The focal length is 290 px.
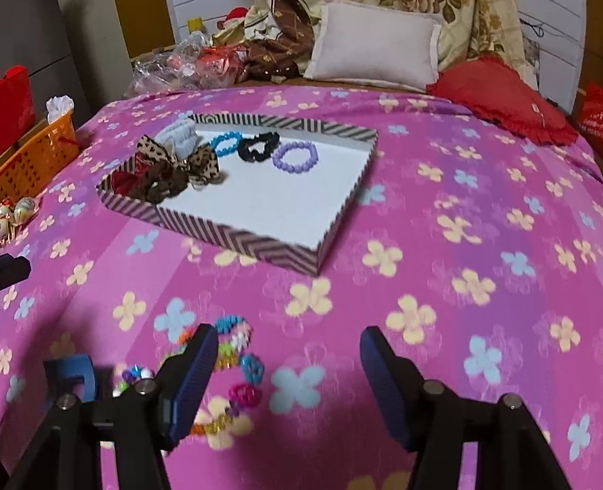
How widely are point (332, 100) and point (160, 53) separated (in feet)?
2.42

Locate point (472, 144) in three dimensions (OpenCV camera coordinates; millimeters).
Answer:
(296, -174, 405)

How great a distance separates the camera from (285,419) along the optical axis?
0.16 m

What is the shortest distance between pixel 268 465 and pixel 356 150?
371mm

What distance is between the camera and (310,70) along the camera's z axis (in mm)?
781

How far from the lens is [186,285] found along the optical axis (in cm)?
24.2

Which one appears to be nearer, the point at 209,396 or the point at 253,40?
the point at 209,396

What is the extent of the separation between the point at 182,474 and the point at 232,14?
1.29 metres

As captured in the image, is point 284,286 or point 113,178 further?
point 113,178

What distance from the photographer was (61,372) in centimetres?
15.2

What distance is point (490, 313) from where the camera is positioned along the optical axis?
0.20 m

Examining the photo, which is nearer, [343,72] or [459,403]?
[459,403]

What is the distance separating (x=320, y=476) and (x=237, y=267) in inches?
7.32

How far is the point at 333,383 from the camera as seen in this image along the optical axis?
178 mm

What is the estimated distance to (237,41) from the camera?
2.772 ft

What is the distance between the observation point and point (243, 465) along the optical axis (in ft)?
0.46

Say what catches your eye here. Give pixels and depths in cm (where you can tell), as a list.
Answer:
- striped tray (253, 239): 23.3 cm
- pale scrunchie (181, 136): 38.2 cm
- blue clip (71, 376): 15.3 cm
- blue bracelet (225, 143)
- black scrunchie (258, 147): 40.1 cm
- purple bracelet (296, 157)

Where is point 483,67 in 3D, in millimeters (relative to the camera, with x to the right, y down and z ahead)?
(508, -492, 554)
